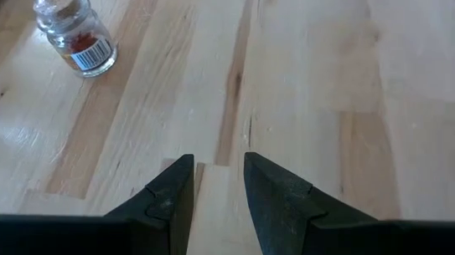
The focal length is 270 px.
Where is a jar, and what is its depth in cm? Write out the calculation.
Position in the image: (79, 38)
Opposite edges: (54, 46), (96, 14)
Span in the image = √((96 − 54)² + (46 − 14)²) = 53 px
Actual span ≈ 3.9 cm
Distance = focal length × actual span ÷ span in the image = 270 × 3.9 ÷ 53 = 19.9 cm
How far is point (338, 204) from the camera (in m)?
0.064
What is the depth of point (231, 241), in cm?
14.6
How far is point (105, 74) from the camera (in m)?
0.220
